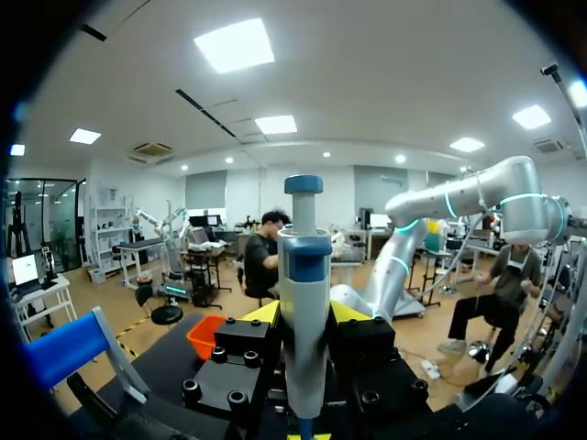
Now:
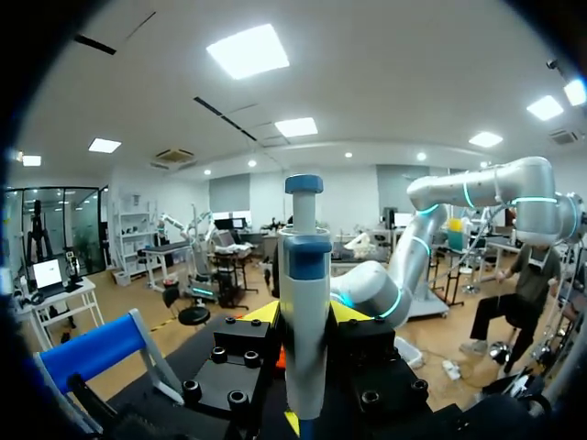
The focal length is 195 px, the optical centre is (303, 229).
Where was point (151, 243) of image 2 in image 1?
[126, 239]
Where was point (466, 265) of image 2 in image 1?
[442, 266]
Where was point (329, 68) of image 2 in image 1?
[314, 66]
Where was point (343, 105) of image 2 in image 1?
[324, 105]
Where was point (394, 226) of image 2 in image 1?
[370, 227]
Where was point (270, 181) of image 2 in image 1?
[246, 179]
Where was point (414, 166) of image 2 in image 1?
[392, 168]
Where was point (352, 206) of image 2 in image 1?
[328, 206]
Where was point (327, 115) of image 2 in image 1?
[308, 114]
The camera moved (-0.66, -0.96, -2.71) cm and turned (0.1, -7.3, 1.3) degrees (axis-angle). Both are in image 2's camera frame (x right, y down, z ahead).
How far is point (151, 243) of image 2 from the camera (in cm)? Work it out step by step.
Match in image 1: (126, 239)
Lens distortion: too large to triangulate
Estimated depth ≈ 382.5 cm
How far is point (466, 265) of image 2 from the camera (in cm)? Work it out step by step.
Match in image 1: (442, 266)
Lens distortion: too large to triangulate
Estimated depth ≈ 306.6 cm
